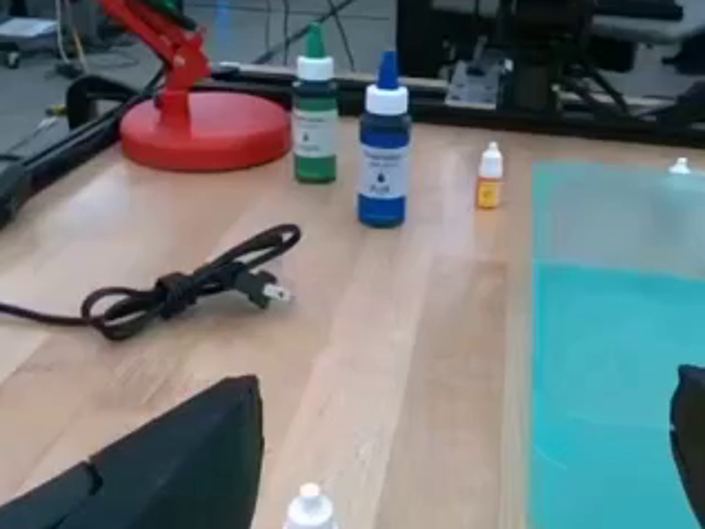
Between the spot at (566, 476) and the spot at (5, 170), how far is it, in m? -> Somewhere around 0.471 meters.
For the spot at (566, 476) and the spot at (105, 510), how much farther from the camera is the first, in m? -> Roughly 0.193 meters.
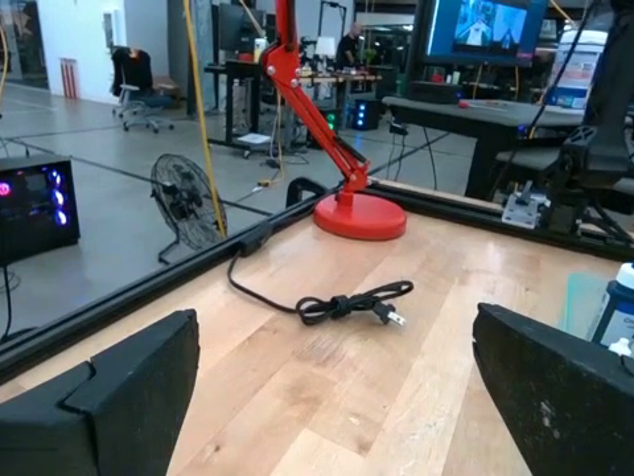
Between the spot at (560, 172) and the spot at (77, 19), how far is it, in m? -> Somewhere around 5.886 meters.
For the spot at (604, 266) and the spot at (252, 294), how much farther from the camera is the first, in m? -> Roughly 0.181 meters.
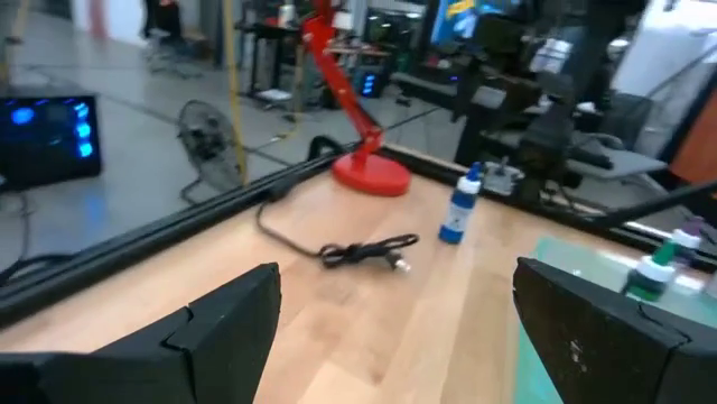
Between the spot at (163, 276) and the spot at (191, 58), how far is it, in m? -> Somewhere around 5.711 meters.
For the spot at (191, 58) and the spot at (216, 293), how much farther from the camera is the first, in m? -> Roughly 5.063 meters.
